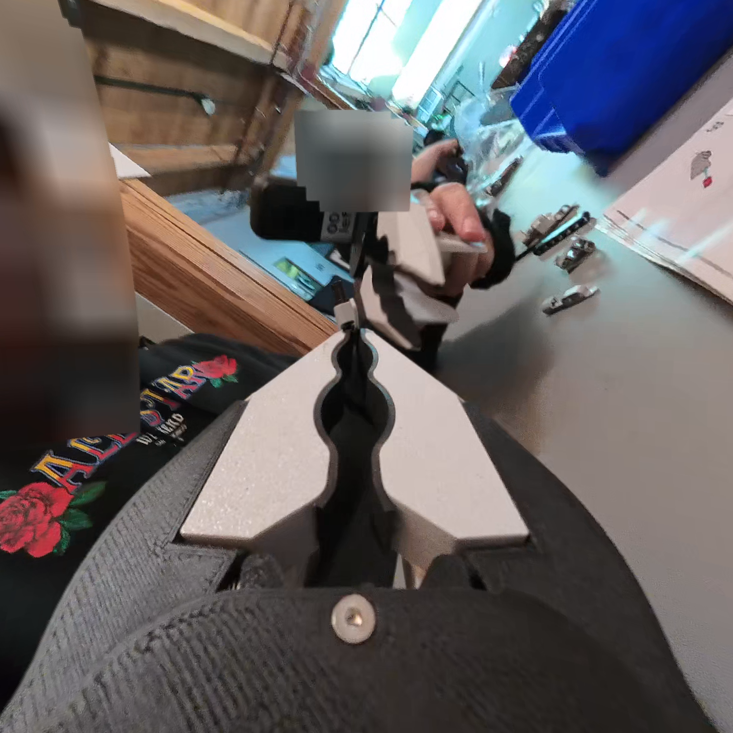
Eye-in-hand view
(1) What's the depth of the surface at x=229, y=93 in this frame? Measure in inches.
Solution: 163.8 in
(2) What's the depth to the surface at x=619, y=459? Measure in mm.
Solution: 145 mm
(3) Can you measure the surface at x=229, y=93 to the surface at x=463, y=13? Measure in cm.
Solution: 308.2 cm
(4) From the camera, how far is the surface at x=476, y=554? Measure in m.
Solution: 0.062 m
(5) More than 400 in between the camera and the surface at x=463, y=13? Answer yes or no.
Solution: no
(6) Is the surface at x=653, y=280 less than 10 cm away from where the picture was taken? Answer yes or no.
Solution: no
